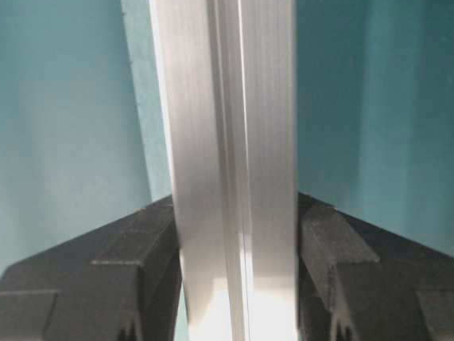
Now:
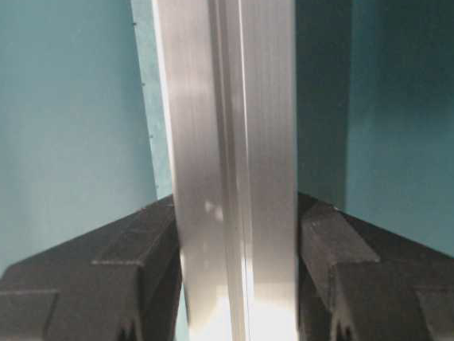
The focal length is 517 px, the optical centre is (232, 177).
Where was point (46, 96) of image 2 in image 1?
[54, 73]
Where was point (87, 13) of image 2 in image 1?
[86, 7]
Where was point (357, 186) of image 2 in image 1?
[303, 143]
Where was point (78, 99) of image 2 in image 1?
[79, 76]
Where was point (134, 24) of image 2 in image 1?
[123, 14]
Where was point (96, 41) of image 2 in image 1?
[93, 29]
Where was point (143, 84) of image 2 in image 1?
[131, 63]
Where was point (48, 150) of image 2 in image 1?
[56, 117]
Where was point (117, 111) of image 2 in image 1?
[110, 85]
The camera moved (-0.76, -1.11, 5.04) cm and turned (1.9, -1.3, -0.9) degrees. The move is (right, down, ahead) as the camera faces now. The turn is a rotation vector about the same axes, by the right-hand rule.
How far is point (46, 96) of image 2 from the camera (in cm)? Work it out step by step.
In image 1: (54, 73)
Lens distortion: small
Corrected for the turn = (54, 73) rotated by (-1.9, 1.3, 0.9) degrees = (70, 89)
Disparity in x = 70 − 46 = 24 px
Pixels from centre = 70 − 232 = -162 px
Depth = (focal length × move right − pixels from centre × move ahead) ÷ disparity = (517 × (-0.76) − (-162) × 5.04) ÷ 24 = (-392.92 − (-816.48)) ÷ 24 = 423.56 ÷ 24 = 17.6 cm
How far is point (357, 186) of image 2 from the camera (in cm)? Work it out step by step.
In image 1: (303, 143)
Lens distortion: small
Corrected for the turn = (303, 143) rotated by (-1.9, 1.3, 0.9) degrees = (315, 161)
Disparity in x = 315 − 357 = -42 px
Pixels from centre = 315 − 232 = 83 px
Depth = (focal length × move right − pixels from centre × move ahead) ÷ disparity = (517 × (-0.76) − 83 × 5.04) ÷ (-42) = (-392.92 − 418.32) ÷ (-42) = -811.24 ÷ (-42) = 19.3 cm
